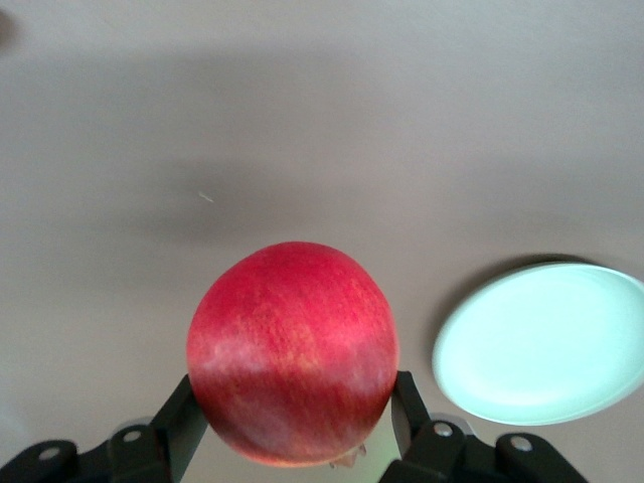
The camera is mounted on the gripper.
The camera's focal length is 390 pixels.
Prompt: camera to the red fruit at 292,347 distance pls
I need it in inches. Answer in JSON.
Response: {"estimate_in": 4.4}

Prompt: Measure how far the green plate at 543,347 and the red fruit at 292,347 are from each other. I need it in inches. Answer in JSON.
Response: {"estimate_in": 16.0}

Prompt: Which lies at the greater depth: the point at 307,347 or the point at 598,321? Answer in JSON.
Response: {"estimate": "point at 598,321"}

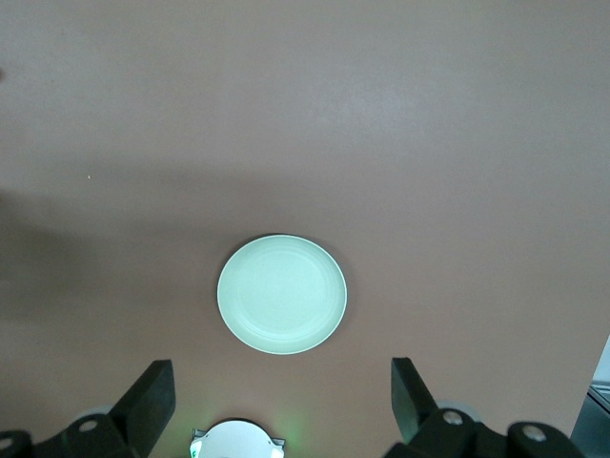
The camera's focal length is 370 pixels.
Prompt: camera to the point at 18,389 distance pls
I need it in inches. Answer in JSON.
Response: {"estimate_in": 28.0}

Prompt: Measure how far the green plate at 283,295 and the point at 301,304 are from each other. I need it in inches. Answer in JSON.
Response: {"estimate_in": 1.4}

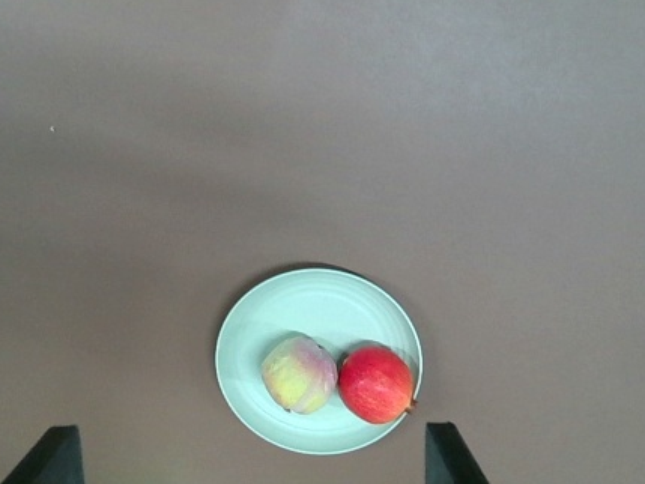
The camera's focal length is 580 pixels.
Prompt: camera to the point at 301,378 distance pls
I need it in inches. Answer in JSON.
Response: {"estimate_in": 23.1}

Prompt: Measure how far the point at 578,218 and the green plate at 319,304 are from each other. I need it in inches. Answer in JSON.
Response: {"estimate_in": 11.0}

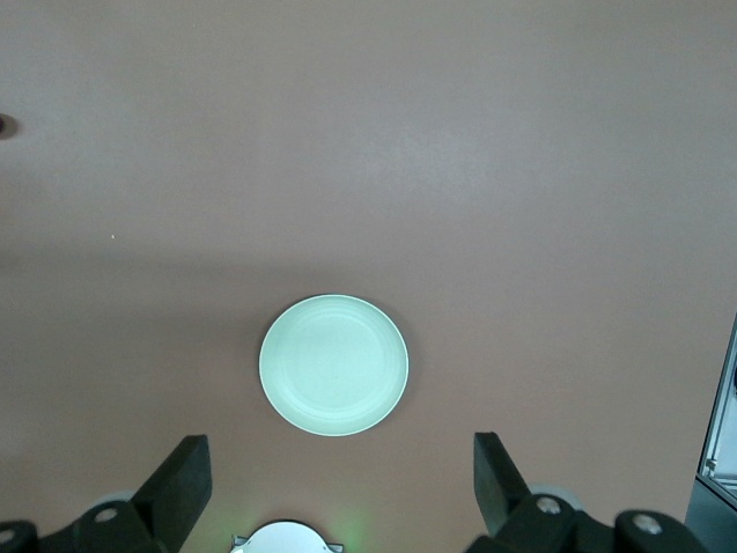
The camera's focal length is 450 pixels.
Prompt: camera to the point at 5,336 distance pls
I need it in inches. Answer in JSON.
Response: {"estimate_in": 26.8}

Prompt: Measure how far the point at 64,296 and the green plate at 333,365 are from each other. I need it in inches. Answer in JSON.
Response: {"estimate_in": 16.5}

